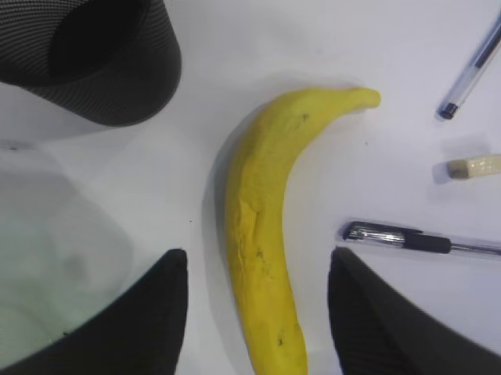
To reach the pen holder seen at (56, 46), does the banana seen at (268, 150) need to go left or right, judging by the image?
[A] left
[B] right
Answer: [A]
The pen holder seen at (56, 46) doesn't move. Which direction in the frame, up or down, does the banana seen at (268, 150) have to travel to reach it?
[A] up
[B] down
Answer: [A]
If the gripper were moved 30 cm forward, would its fingertips stop short of the pen holder seen at (56, 46)?
[A] No
[B] Yes
Answer: [A]
moving the gripper 7 cm forward: do the fingertips end up past the banana seen at (268, 150)?
[A] Yes
[B] No
Answer: [B]
